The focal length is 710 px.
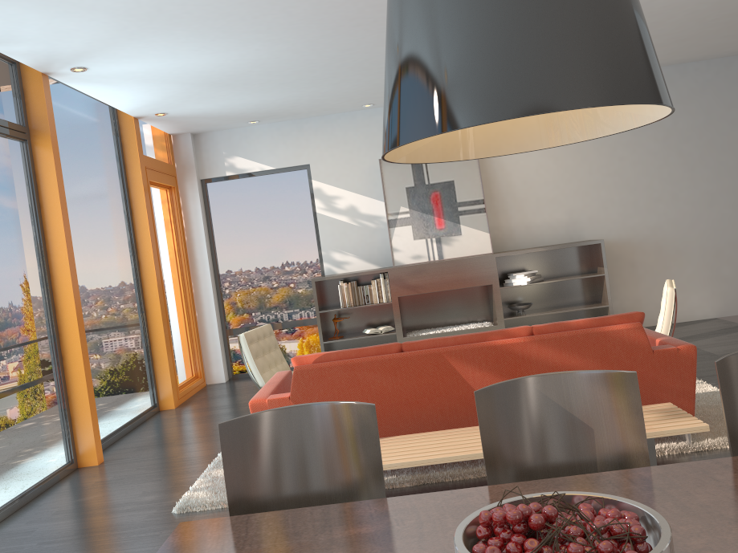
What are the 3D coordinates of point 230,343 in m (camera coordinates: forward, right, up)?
(9.13, -1.78, -0.85)

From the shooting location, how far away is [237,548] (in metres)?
1.83

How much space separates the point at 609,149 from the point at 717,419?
490cm

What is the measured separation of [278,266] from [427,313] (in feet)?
6.80

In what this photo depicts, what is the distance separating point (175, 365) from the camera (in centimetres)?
785

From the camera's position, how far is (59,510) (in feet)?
15.4

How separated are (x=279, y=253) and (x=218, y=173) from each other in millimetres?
1267

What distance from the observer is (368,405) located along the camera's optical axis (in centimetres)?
213

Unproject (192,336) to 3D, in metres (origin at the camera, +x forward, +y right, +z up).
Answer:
(8.76, -2.17, -0.74)

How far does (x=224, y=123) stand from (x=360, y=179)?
5.85 feet

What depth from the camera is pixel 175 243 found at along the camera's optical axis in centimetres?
868

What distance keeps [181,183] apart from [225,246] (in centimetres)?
96

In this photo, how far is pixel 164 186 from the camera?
8.45m

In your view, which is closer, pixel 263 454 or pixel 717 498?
pixel 717 498

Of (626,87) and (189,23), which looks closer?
(626,87)

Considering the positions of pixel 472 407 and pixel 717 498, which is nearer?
pixel 717 498

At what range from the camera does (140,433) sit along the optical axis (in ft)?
21.8

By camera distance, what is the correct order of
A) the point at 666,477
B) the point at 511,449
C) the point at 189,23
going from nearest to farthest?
the point at 666,477 → the point at 511,449 → the point at 189,23

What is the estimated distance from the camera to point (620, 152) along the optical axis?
28.7 ft

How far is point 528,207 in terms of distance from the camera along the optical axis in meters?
8.83

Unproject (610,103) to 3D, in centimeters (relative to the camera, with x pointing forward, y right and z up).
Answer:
(115, 39, 28)

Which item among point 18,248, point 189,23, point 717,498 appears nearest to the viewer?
point 717,498

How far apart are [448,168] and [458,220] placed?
0.66 m
